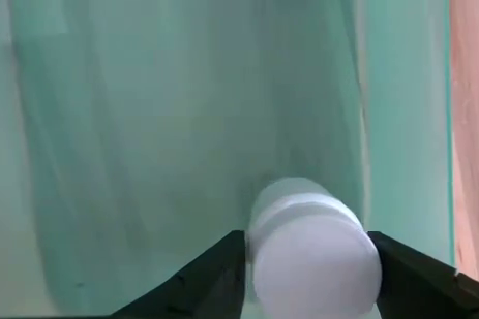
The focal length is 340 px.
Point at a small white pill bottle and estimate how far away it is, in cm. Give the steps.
Position in the image: (311, 274)
Endpoints: (253, 285), (365, 230)
Size in pixels = √((365 − 253)² + (285 − 230)²) = 125 px
True size ≈ 3.3 cm
Depth = focal length × true size / size in pixels = 340 × 3.3 / 125 = 9.0 cm
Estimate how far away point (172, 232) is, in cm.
16.4
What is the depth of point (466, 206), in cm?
17.6
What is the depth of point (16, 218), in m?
0.157
